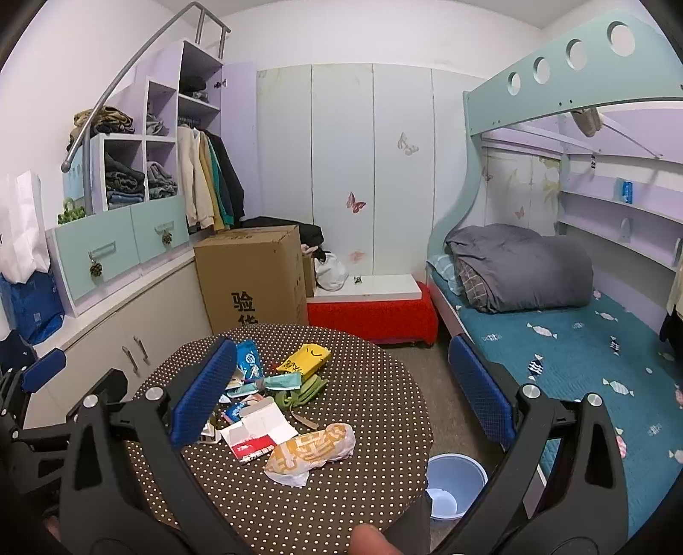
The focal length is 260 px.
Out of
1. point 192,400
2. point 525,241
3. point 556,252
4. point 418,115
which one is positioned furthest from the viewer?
point 418,115

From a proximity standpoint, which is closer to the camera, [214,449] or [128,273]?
[214,449]

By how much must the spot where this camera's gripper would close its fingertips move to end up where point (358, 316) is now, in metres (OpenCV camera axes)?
(0.089, 0.272, 1.396)

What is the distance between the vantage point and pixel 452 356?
106 millimetres

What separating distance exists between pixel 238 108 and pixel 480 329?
6.187 ft

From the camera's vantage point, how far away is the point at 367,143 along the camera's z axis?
1552 mm

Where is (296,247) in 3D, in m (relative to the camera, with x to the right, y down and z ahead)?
(-0.228, -0.080, 1.268)

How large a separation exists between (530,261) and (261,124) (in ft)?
5.929

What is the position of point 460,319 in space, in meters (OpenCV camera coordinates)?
(0.572, 0.271, 1.176)

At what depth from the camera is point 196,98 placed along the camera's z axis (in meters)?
1.199

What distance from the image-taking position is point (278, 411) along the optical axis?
0.364m

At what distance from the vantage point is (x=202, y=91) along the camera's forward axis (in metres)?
1.236

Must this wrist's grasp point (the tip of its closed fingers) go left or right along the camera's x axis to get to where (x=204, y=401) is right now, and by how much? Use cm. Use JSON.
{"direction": "left", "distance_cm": 5.1}

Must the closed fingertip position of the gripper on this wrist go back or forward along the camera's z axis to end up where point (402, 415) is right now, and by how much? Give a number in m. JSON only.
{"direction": "forward", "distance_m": 0.241}

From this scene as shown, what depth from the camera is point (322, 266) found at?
1.581 meters

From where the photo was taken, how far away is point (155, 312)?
809 mm

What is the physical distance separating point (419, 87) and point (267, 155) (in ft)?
3.674

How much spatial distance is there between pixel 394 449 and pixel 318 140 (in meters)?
1.658

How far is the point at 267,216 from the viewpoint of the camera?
67.74 inches

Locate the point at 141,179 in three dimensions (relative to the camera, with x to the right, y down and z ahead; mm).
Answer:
(-839, -350, 821)

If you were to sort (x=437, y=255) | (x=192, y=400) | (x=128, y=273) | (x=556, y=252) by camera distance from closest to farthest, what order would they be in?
(x=192, y=400)
(x=128, y=273)
(x=556, y=252)
(x=437, y=255)

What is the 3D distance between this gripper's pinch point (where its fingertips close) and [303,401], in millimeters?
342

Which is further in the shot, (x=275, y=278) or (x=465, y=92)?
(x=465, y=92)

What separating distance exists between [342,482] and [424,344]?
150.8 cm

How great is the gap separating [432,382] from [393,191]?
118.9 centimetres

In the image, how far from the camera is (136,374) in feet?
2.123

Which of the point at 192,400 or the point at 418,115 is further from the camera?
the point at 418,115
